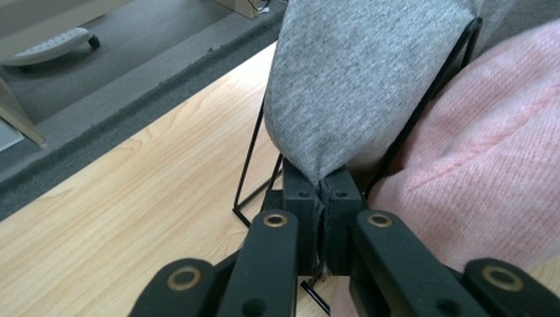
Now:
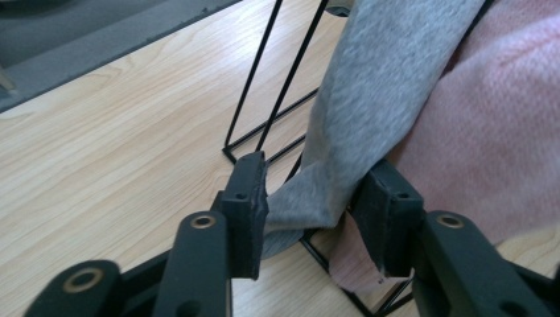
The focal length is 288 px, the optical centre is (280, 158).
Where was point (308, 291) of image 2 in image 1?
out of view
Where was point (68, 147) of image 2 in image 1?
[103, 217]
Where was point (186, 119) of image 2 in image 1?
[200, 183]
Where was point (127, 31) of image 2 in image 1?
[141, 77]
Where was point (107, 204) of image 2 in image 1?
[139, 266]
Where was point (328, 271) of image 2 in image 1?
[329, 315]
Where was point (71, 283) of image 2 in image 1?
on the gripper
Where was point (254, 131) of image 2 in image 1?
[259, 189]
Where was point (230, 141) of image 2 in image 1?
[239, 201]
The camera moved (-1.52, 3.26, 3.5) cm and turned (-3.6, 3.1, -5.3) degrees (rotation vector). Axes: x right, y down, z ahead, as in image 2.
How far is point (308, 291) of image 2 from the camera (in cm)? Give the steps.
Same point in image 1: out of view, so can't triangulate
Depth by eye ≈ 18.1 cm
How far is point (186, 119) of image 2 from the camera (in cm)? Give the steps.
Same point in image 1: (200, 183)
Lens distortion: small
With the camera's turn undone = (200, 183) rotated by (3.6, -3.1, 5.3) degrees = (182, 157)
Disparity in y = 157 - 119 = 38 px
Pixels from centre = 157 - 158 = -1 px
Depth = (focal length · move down - pixels from centre · move ahead) / disparity = (288 · 3.26 - (-1) · 3.5) / 38 = (938.88 - (-3.5)) / 38 = 942.38 / 38 = 24.8 cm
